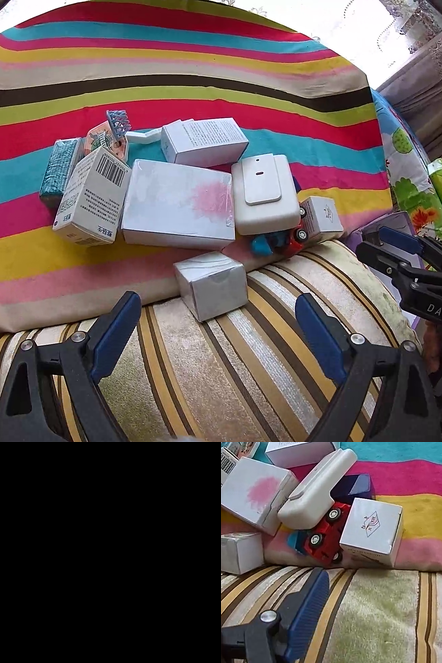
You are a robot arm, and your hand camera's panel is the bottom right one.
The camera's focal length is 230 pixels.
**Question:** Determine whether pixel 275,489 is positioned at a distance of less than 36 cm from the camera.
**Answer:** Yep

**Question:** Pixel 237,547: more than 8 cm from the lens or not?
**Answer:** Yep

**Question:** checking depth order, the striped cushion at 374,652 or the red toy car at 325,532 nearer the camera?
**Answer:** The striped cushion

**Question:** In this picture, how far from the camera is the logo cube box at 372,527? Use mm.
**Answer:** 166 mm

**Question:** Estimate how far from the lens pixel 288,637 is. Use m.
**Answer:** 0.08 m

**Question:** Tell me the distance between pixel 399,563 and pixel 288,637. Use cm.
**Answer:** 14 cm

